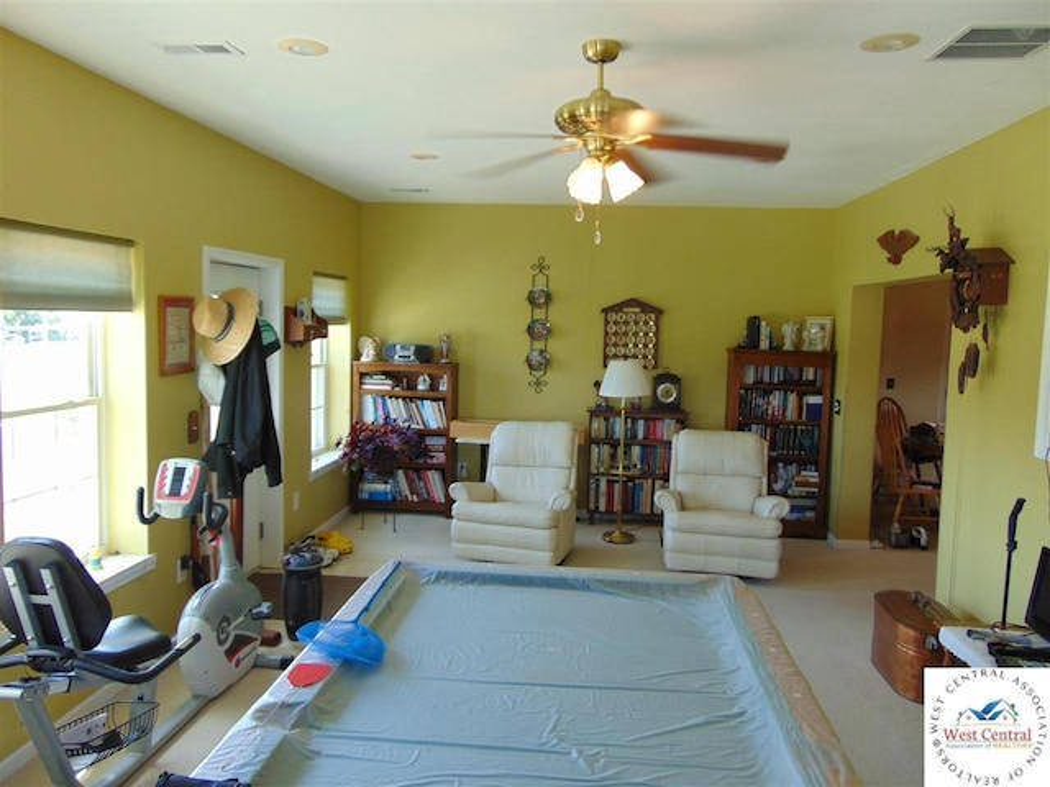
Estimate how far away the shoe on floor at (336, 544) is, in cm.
553.9
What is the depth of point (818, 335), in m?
6.19
